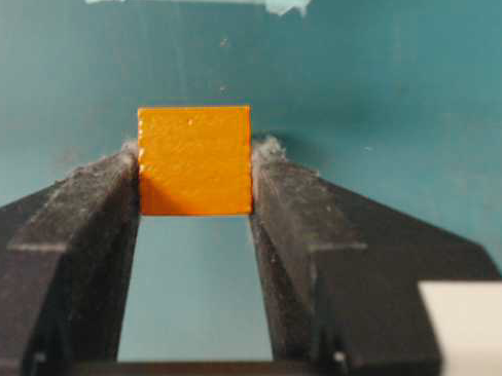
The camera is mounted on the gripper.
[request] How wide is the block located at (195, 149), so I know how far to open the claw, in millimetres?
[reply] Around 25 millimeters
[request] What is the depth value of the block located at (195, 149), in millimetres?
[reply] Around 152 millimeters
